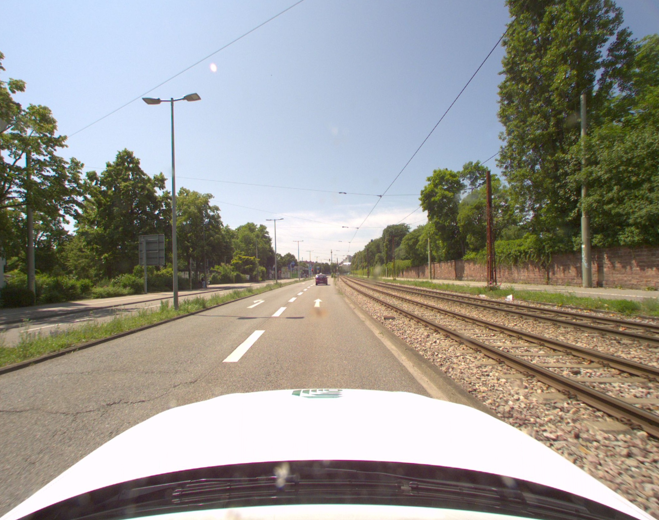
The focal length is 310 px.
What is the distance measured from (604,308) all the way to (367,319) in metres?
7.45

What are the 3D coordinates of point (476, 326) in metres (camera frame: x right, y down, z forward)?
(3.82, 1.74, 8.36)

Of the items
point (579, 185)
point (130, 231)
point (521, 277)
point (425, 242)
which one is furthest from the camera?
point (425, 242)

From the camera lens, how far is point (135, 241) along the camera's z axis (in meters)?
35.6

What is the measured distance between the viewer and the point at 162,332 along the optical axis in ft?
26.0

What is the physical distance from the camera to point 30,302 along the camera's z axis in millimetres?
17948

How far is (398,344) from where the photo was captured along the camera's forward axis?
6.04m

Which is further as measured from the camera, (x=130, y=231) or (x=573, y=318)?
(x=130, y=231)

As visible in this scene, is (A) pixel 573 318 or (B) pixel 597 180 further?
(B) pixel 597 180

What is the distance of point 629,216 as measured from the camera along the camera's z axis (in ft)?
50.6

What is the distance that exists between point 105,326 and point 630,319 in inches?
552

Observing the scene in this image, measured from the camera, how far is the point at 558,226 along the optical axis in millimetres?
19375

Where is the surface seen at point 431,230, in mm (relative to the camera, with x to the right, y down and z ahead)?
(11512, -3327, 36578)

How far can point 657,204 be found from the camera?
14.1 m

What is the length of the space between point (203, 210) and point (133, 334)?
43486 mm

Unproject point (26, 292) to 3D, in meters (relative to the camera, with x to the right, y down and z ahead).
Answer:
(-18.31, 1.91, 17.68)

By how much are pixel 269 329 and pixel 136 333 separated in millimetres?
3351

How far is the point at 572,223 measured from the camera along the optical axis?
19878 mm

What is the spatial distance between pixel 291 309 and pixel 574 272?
56.2 ft

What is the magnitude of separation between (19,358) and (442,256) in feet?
129

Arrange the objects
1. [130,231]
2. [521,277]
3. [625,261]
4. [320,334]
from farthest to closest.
1. [130,231]
2. [521,277]
3. [625,261]
4. [320,334]

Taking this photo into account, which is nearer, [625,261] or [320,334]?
[320,334]

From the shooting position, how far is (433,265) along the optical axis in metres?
42.9
